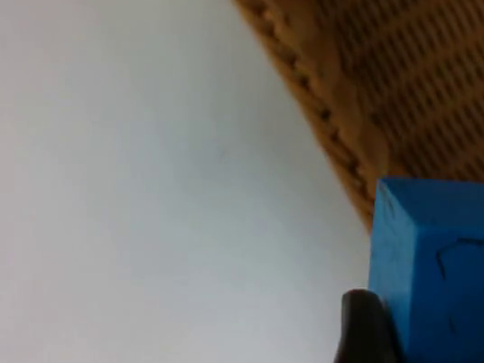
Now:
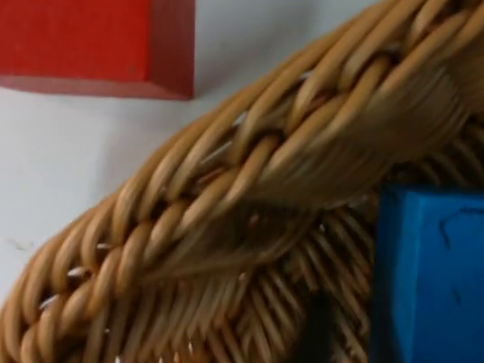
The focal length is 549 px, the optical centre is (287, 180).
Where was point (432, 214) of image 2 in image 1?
moved
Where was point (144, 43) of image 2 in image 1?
out of view
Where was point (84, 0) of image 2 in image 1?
out of view
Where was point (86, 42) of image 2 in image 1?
out of view
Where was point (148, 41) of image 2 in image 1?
out of view
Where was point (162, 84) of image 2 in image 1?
out of view
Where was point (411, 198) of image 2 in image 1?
on the gripper
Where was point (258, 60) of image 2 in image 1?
out of view
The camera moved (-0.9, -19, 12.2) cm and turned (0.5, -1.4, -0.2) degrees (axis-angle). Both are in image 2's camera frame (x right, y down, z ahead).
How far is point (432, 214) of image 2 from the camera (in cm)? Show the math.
Match in image 1: it moved, so can't triangulate
Depth by eye ≈ 9.2 cm
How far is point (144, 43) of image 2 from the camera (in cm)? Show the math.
Match in image 1: out of view, so can't triangulate
Depth by eye ≈ 10.9 cm
